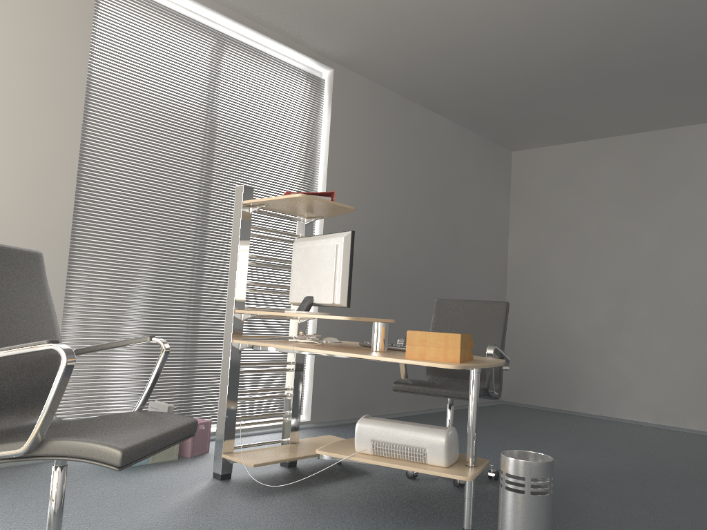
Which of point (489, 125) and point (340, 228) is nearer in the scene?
point (340, 228)

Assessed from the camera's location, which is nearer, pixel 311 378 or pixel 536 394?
pixel 311 378

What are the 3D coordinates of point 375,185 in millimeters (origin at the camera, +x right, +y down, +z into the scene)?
(194, -706, 5467)

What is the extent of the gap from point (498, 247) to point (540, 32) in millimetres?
3135

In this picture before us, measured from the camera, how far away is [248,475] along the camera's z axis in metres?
3.31

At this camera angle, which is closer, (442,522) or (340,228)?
(442,522)

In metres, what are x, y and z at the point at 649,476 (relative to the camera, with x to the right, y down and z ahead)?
(1.87, 1.34, 3.88)

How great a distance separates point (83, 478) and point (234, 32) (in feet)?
10.4

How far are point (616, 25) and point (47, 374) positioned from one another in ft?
13.4

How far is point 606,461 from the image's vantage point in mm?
4258

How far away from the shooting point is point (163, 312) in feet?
13.0

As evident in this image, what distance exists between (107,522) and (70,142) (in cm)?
209

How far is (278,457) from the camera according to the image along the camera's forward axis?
3.19 m

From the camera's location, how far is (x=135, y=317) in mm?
3834

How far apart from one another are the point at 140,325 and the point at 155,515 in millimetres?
1520

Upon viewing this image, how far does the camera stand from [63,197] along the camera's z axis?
3.44 m

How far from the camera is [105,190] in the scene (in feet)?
12.1

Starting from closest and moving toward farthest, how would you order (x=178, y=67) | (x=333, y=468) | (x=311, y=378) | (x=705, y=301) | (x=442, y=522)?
(x=442, y=522)
(x=333, y=468)
(x=178, y=67)
(x=311, y=378)
(x=705, y=301)

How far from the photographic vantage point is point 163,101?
3991 millimetres

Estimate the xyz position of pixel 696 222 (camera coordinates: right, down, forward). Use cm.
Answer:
(333, -41, 595)

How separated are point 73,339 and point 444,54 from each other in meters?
3.38

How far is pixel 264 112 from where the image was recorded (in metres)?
4.63

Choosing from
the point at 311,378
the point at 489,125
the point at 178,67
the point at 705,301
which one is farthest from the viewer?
the point at 489,125
